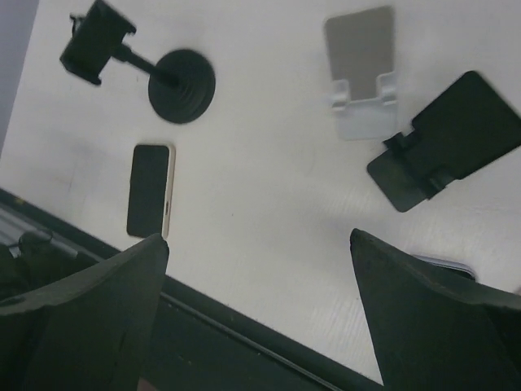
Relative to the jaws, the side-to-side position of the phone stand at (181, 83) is 5 inches left.
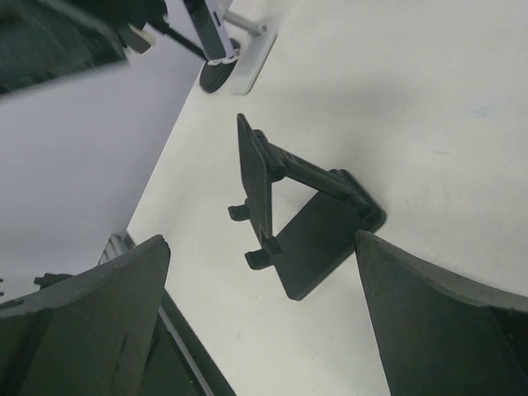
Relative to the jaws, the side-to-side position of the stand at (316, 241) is 2 inches right.
